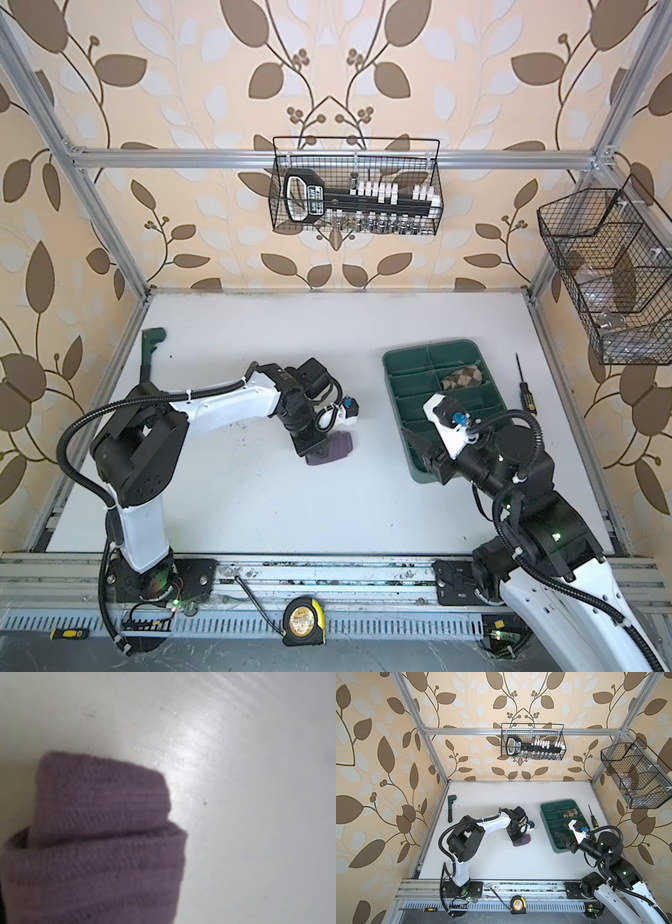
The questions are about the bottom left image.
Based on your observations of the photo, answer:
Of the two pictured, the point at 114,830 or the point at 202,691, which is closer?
the point at 114,830

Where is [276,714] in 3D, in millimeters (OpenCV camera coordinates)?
(45, -33, 136)

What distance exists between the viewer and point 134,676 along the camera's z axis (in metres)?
0.105

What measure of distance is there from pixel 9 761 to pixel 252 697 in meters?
0.101

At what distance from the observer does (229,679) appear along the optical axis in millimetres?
123

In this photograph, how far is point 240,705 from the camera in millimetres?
127

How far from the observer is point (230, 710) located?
12.5 cm

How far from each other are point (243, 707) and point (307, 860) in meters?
0.082

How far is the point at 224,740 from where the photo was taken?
0.126 m

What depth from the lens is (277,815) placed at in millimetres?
144

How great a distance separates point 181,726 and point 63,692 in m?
0.048

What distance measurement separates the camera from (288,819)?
148 mm

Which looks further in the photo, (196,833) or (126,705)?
(196,833)

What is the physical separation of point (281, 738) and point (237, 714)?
2.5 centimetres

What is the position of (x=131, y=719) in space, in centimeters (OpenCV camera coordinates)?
(-1.5, -2.8, 10.7)

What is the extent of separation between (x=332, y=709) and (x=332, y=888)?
8.8 centimetres

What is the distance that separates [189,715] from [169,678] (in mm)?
16

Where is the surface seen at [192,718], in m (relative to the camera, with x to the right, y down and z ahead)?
(0.008, -0.029, 0.118)

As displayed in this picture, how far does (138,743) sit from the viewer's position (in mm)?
109

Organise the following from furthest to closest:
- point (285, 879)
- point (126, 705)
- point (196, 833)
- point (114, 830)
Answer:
point (285, 879), point (196, 833), point (126, 705), point (114, 830)

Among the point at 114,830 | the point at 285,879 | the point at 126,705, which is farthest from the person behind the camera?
the point at 285,879

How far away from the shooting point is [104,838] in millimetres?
66

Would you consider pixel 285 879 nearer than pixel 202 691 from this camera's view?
No
